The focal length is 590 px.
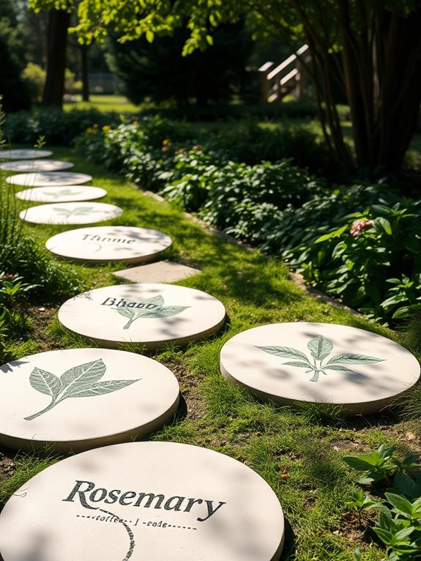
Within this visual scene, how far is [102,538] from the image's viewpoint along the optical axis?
1.88 metres

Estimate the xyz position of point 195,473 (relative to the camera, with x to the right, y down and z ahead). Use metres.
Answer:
(-0.06, 0.73, 2.20)

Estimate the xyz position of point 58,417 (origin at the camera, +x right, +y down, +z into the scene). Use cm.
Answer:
(-66, 59, 252)

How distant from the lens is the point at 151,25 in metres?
7.16

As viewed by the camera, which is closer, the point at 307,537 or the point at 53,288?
the point at 307,537

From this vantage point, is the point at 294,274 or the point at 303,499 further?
the point at 294,274

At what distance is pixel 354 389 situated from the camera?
9.21 feet

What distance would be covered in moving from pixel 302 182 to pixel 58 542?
5018mm

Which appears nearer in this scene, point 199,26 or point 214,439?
point 214,439

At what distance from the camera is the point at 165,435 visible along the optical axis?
2.52 meters

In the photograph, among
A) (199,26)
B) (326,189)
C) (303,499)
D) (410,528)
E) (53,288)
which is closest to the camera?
(410,528)

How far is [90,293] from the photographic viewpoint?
13.1ft

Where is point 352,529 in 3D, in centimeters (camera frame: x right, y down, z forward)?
(50, 87, 204)

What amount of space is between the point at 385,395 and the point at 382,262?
1.37 m

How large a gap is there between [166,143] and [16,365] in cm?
575

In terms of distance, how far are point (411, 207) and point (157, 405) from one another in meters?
2.46

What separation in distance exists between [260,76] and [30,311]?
1791 cm

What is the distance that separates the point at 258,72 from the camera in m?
19.0

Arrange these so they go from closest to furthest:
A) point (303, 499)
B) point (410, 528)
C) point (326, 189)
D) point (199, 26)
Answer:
point (410, 528) < point (303, 499) < point (326, 189) < point (199, 26)

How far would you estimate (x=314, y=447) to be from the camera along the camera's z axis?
247 centimetres

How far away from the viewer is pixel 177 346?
11.0 feet

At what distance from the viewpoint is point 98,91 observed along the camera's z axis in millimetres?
44875

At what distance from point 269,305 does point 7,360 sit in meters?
1.73
